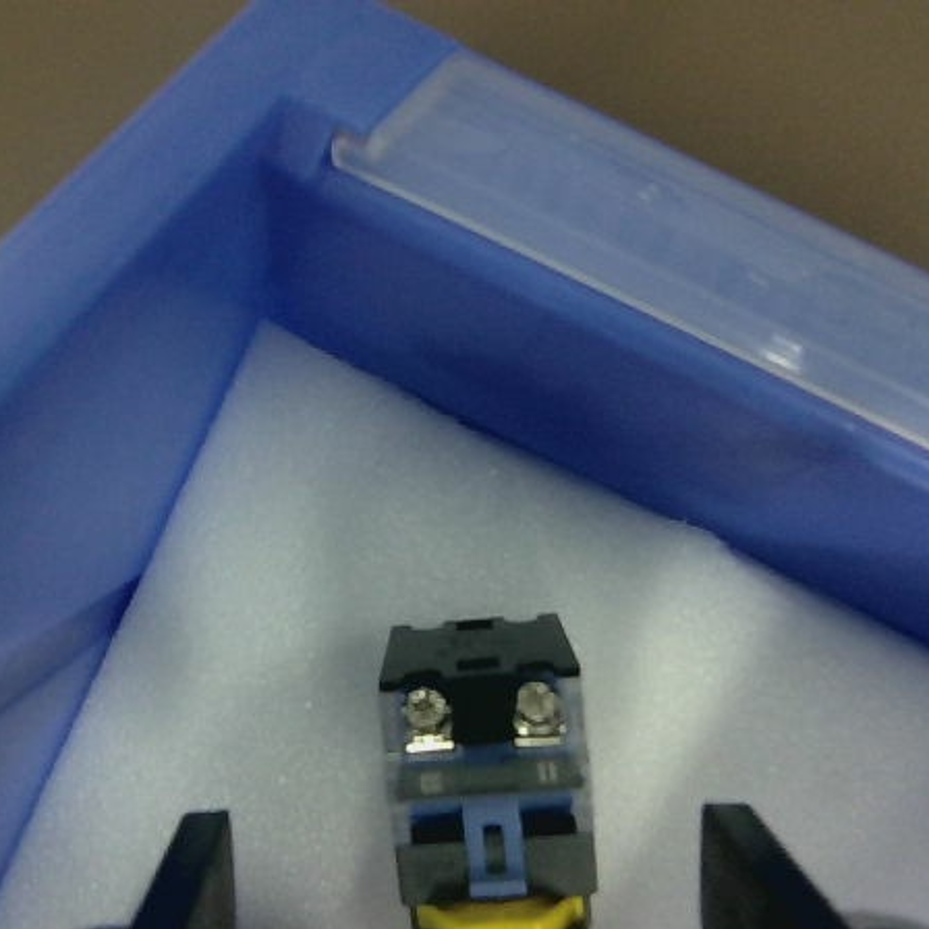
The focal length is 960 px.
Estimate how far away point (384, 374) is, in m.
0.167
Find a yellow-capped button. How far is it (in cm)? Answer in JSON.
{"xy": [519, 923], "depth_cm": 13.7}
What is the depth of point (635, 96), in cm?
18.8
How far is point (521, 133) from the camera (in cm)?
13.6
